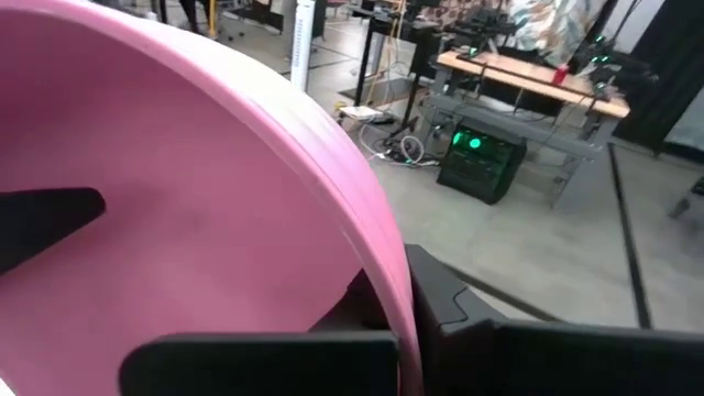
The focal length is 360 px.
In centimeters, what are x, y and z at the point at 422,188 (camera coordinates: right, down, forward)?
(46.2, -7.5, 245.2)

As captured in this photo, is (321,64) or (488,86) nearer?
(488,86)

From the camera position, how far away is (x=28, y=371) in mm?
129

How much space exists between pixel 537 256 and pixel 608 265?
1.393 ft

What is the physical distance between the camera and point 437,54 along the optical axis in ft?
8.809

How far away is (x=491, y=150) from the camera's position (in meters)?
2.357

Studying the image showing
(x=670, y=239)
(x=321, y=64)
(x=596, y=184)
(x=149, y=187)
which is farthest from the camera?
(x=321, y=64)

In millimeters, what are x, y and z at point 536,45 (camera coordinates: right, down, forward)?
(1483, -1267, 2896)

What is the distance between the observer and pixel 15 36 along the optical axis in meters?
0.095

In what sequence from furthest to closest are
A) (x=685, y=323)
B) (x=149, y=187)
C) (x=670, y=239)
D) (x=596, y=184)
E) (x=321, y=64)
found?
(x=321, y=64)
(x=596, y=184)
(x=670, y=239)
(x=685, y=323)
(x=149, y=187)

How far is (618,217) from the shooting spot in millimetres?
2459

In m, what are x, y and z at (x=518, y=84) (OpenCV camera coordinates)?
(1.026, -0.728, 2.226)

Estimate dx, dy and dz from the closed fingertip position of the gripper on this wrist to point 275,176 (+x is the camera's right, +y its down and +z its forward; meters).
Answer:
(-0.039, -0.027, 0.017)

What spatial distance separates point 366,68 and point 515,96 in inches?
55.95

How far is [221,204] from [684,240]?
3099mm

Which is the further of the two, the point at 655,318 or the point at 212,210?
the point at 655,318

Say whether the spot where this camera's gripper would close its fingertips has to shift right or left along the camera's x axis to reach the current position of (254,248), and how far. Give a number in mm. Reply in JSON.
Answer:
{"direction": "left", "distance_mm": 52}

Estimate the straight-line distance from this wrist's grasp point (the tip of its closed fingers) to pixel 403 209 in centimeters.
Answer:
212.0

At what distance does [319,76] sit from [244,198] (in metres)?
4.245

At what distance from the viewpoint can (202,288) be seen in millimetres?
149

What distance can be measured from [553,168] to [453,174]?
3.575 feet

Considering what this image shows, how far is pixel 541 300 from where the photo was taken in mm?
1684

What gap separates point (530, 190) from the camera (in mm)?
2603

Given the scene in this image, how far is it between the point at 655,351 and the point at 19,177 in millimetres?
173

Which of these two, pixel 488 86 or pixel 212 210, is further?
pixel 488 86

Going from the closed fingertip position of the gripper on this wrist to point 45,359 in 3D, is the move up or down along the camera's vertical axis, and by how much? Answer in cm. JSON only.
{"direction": "down", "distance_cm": 4.1}

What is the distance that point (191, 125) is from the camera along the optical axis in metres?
0.126
